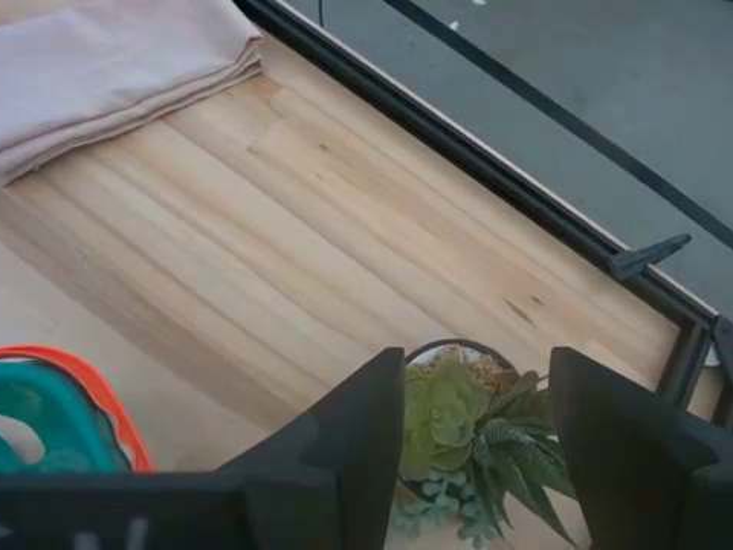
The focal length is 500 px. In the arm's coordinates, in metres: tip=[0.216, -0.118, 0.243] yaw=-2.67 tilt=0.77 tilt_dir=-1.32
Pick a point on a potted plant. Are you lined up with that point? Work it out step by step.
Potted plant: pixel (483, 452)
Spot straight below the gripper: (376, 441)
Error right in the image ≈ 0.053 m
Error up in the image ≈ -0.010 m
Image right, in the arm's axes = (cos(yaw), sin(yaw)) = (cos(-2.67), sin(-2.67)) = (-0.891, -0.454)
Image up, in the arm's axes = (-sin(yaw), cos(yaw)) = (0.454, -0.891)
Move = error right × image right + error up × image up = 0.053 × (-0.891, -0.454) + (-0.010) × (0.454, -0.891) = (-0.052, -0.015) m
Goal = tip + move = (0.216, -0.118) + (-0.052, -0.015) = (0.164, -0.133) m
Distance to move = √((-0.052)² + (-0.015)²) = 0.054 m
Lined up (within 0.02 m)? 0.054 ≥ 0.02, so no
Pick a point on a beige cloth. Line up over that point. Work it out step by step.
Beige cloth: pixel (66, 77)
Spot straight below the gripper: (376, 441)
Error right in the image ≈ -0.254 m
Error up in the image ≈ 0.259 m
Image right, in the arm's axes = (cos(yaw), sin(yaw)) = (cos(-2.67), sin(-2.67)) = (-0.891, -0.454)
Image up, in the arm's axes = (-sin(yaw), cos(yaw)) = (0.454, -0.891)
Move = error right × image right + error up × image up = -0.254 × (-0.891, -0.454) + 0.259 × (0.454, -0.891) = (0.344, -0.115) m
Goal = tip + move = (0.216, -0.118) + (0.344, -0.115) = (0.560, -0.233) m
Distance to move = √(0.344² + (-0.115)²) = 0.363 m
Lined up before the move (within 0.02 m)? 0.363 ≥ 0.02, so no
